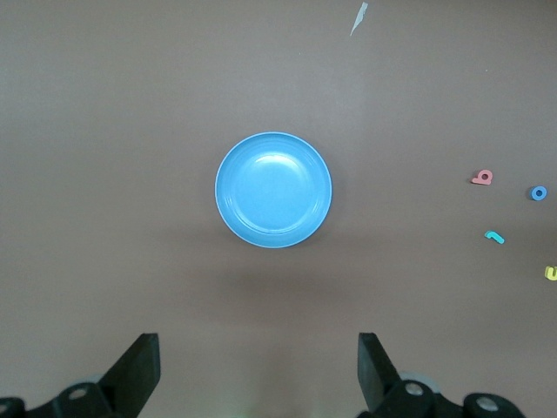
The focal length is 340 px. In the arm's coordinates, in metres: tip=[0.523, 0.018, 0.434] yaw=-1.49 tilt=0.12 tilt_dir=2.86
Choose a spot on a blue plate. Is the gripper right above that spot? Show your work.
Blue plate: at (273, 202)
Spot straight below the gripper: (285, 199)
Error right in the image ≈ -0.021 m
Error up in the image ≈ -0.005 m
Image right, in the arm's axes = (cos(yaw), sin(yaw)) = (cos(-1.49), sin(-1.49)) = (0.081, -0.997)
Image up, in the arm's axes = (-sin(yaw), cos(yaw)) = (0.997, 0.081)
Move = error right × image right + error up × image up = -0.021 × (0.081, -0.997) + (-0.005) × (0.997, 0.081) = (-0.007, 0.021) m
New position = tip + move = (0.523, 0.018) + (-0.007, 0.021) = (0.516, 0.039) m
Distance to move = √((-0.007)² + 0.021²) = 0.022 m
Lined up (within 0.02 m)? 0.022 ≥ 0.02, so no
